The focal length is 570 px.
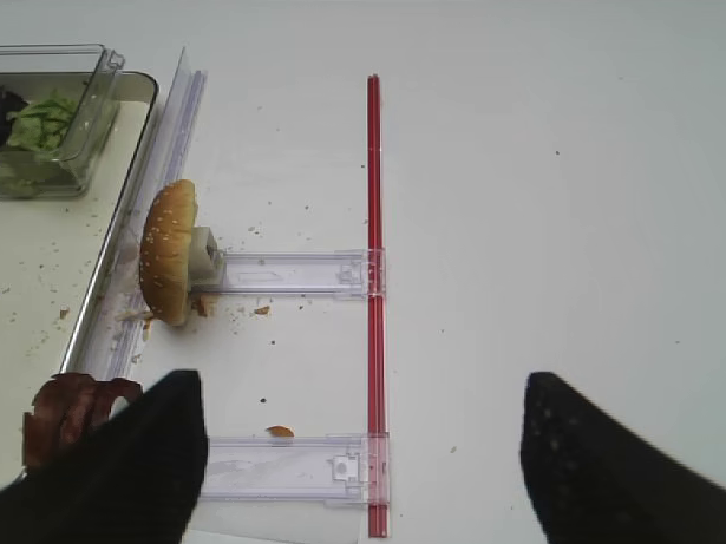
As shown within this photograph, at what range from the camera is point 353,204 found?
1.481 feet

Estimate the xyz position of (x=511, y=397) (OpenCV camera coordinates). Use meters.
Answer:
(0.092, 0.077, 0.359)

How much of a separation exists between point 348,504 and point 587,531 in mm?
251

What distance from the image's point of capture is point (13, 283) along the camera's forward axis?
40.5 cm

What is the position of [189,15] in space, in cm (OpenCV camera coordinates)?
(-18.1, -26.8, 60.0)

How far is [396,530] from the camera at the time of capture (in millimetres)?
316

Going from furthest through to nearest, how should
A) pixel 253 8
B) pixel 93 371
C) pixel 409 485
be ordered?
pixel 253 8 > pixel 93 371 > pixel 409 485

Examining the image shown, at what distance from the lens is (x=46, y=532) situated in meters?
0.066

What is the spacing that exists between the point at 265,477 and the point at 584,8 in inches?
22.21

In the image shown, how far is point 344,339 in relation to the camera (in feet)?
1.256

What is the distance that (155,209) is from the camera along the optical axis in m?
0.345

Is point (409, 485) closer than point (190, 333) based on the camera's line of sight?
Yes

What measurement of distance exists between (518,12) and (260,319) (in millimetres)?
442

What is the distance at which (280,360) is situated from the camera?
374 mm

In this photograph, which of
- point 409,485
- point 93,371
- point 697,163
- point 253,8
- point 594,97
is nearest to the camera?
point 409,485

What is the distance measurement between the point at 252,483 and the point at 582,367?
0.703 feet

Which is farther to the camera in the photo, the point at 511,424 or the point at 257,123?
the point at 257,123

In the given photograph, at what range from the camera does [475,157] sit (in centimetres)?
48.2

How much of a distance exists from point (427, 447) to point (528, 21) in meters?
0.463

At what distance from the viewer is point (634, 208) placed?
17.66 inches

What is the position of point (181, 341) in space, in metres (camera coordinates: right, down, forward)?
(-0.119, 0.046, 0.381)

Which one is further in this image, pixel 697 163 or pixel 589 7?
pixel 589 7
